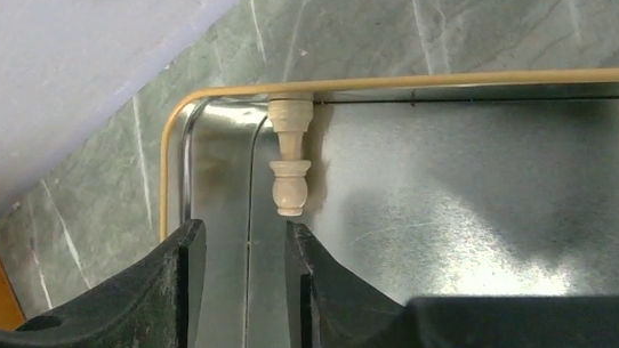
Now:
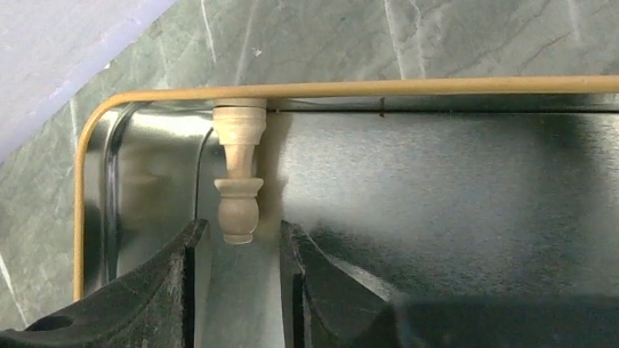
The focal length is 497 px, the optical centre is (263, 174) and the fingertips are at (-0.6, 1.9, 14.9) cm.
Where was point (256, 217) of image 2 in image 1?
[305, 193]
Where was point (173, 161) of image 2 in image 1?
[231, 147]
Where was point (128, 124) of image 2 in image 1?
[200, 116]
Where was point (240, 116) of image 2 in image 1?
[291, 108]
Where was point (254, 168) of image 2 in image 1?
[302, 151]
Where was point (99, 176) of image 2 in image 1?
[177, 160]
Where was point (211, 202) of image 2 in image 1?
[266, 182]
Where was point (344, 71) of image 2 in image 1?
[379, 68]
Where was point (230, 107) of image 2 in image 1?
[282, 100]
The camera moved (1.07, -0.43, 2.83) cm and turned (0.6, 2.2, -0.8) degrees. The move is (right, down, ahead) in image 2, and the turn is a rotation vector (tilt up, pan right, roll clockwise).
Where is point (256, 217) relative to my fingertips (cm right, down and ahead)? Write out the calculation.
Same point in image 1: (305, 193)
Lens distortion: small
Without the rotation = (305, 193) rotated by (-0.6, -2.2, 0.8) degrees = (286, 199)
Parallax in x = 286 − 256 = 30 px
Pixels from centre = 286 − 263 = 23 px
Depth = (focal length × move right − pixels from centre × move ahead) ÷ parallax = (497 × 1.07 − 23 × 2.83) ÷ 30 = (531.79 − 65.09) ÷ 30 = 466.7 ÷ 30 = 15.6 cm
Right of the camera = (x − centre x) × depth ÷ focal length = (256 − 263) × 15.6 ÷ 497 = -0.2 cm
Down from the camera = (y − centre y) × depth ÷ focal length = (217 − 174) × 15.6 ÷ 497 = 1.3 cm
Offset = (right, down, depth) − fingertips = (-0.2, 1.3, 15.6) − (-0.6, 1.9, 14.9) = (0.4, -0.6, 0.7) cm
Would the fingertips close on that exact spot? maybe
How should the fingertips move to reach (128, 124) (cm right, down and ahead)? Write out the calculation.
Same point in image 1: (200, 116)
Lens distortion: small
Without the rotation = (200, 116) rotated by (-0.6, -2.2, 0.8) degrees = (181, 120)
Parallax in x = 181 − 128 = 53 px
Pixels from centre = 181 − 263 = -82 px
Depth = (focal length × move right − pixels from centre × move ahead) ÷ parallax = (497 × 1.07 − (-82) × 2.83) ÷ 53 = (531.79 − (-232.06)) ÷ 53 = 763.85 ÷ 53 = 14.4 cm
Right of the camera = (x − centre x) × depth ÷ focal length = (128 − 263) × 14.4 ÷ 497 = -3.9 cm
Down from the camera = (y − centre y) × depth ÷ focal length = (124 − 174) × 14.4 ÷ 497 = -1.4 cm
Offset = (right, down, depth) − fingertips = (-3.9, -1.4, 14.4) − (-0.6, 1.9, 14.9) = (-3.3, -3.3, -0.5) cm
Would the fingertips close on that exact spot? no
